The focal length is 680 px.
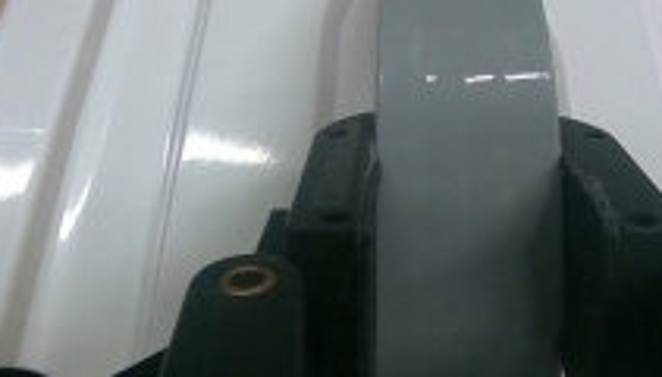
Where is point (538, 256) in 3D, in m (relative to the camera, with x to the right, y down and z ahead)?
(0.028, 0.009, 0.090)

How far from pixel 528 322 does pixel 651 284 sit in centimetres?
2.0

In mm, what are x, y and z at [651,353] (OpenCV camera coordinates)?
(37, 19, 76)

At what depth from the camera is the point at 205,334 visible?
6.6 centimetres

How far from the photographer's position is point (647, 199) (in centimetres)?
7.9

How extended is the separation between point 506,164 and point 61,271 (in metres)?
0.078

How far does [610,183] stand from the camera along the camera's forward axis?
8.4 cm

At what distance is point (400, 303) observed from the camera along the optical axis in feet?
0.296

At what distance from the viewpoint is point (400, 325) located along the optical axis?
0.295 feet

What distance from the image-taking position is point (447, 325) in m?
0.090

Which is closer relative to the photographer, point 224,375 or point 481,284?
point 224,375

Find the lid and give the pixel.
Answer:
[120, 89]

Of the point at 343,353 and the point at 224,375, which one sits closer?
the point at 224,375

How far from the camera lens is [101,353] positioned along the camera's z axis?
11.6 centimetres

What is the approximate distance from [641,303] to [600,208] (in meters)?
0.012

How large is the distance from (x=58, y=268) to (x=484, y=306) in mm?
74

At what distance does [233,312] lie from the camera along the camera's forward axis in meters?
0.069
